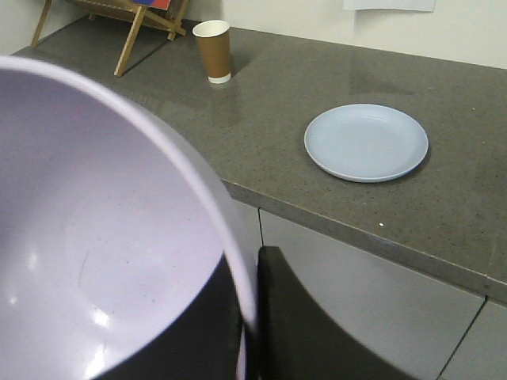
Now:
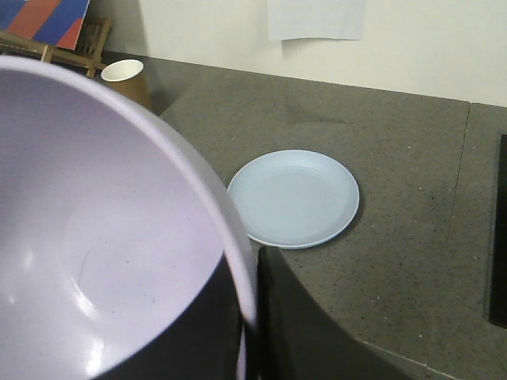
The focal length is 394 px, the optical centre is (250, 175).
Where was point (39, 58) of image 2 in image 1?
[130, 19]
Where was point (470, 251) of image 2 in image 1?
out of view
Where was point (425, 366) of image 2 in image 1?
[485, 276]
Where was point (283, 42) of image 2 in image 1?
[355, 12]
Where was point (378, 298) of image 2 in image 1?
[443, 224]
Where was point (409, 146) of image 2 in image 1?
[473, 108]
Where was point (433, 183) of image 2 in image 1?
[496, 139]
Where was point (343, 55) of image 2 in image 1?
[412, 25]
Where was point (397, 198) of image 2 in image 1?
[461, 149]
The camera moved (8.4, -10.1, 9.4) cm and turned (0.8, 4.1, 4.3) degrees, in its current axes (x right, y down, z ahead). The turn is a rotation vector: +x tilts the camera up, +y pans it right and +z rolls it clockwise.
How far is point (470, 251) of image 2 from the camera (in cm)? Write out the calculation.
Same point in image 1: out of view, so can't triangulate
Estimated depth ~ 56.8 cm
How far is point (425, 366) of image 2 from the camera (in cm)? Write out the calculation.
Same point in image 1: (485, 276)
Lens distortion: small
With the camera's turn undone = (485, 276) rotated by (-0.8, -4.1, -4.3) degrees = (456, 262)
Parallax in y = 262 - 366 = -104 px
Pixels from centre = 262 - 175 = 87 px
Depth = (focal length * move down - pixels from centre * move ahead) / parallax = (394 * (-10.1) - 87 * 9.4) / (-104) = (-3979.4 - 817.8) / (-104) = -4797.2 / (-104) = 46.1 cm
